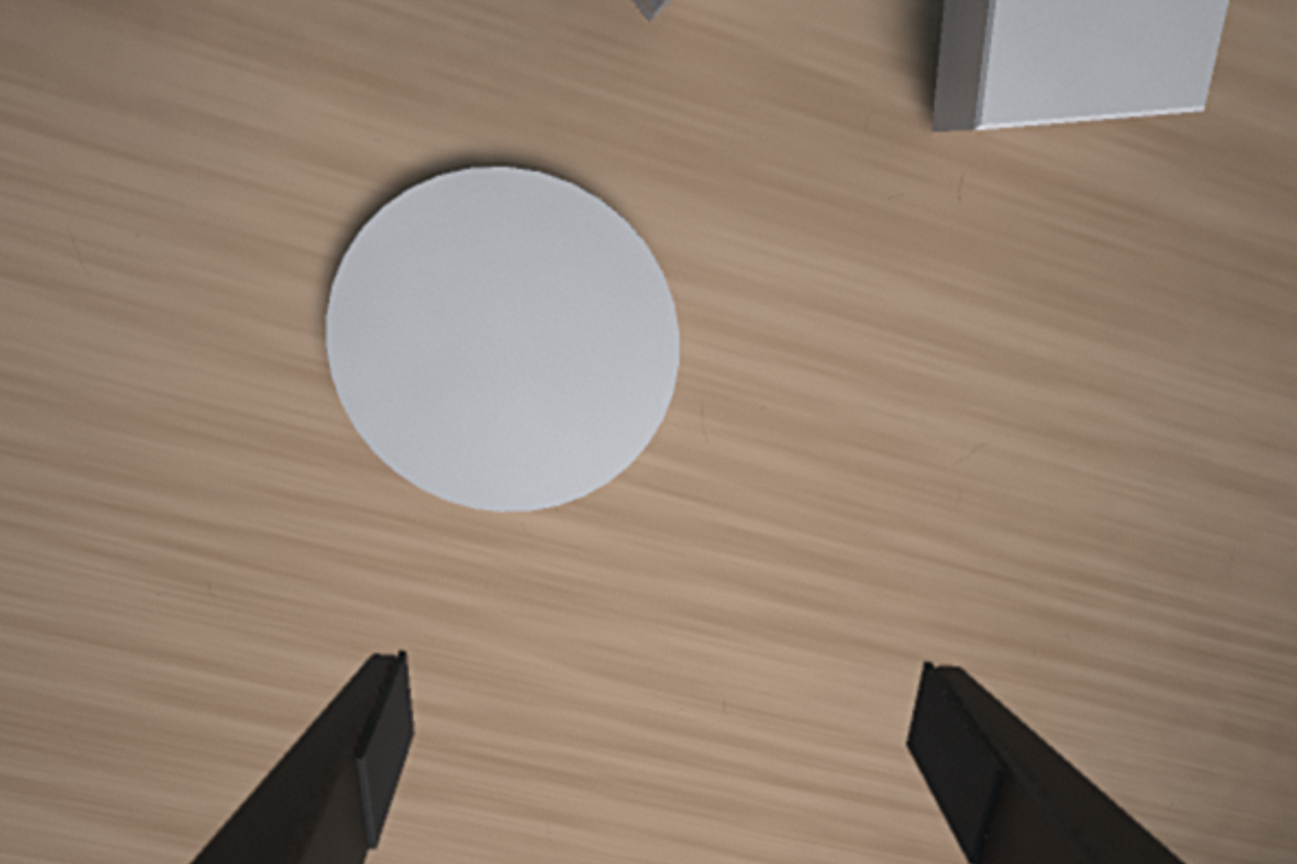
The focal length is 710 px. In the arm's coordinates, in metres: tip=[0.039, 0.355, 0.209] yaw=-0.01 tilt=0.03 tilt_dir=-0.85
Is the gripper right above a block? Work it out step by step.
Block: at (1082, 45)
Spot straight below the gripper: (622, 418)
Gap right in the picture ≈ 0.099 m
Gap up in the picture ≈ 0.096 m
Picture right, in the arm's axes = (cos(yaw), sin(yaw)) = (cos(-0.01), sin(-0.01)) = (1.000, -0.010)
Picture up, in the arm's axes = (-sin(yaw), cos(yaw)) = (0.010, 1.000)
Move = gap right × picture right + gap up × picture up = 0.099 × (1.000, -0.010) + 0.096 × (0.010, 1.000) = (0.100, 0.095) m
New position = tip + move = (0.039, 0.355) + (0.100, 0.095) = (0.139, 0.450) m
Distance to move = √(0.100² + 0.095²) = 0.138 m
Lined up (within 0.02 m)? 0.138 ≥ 0.02, so no
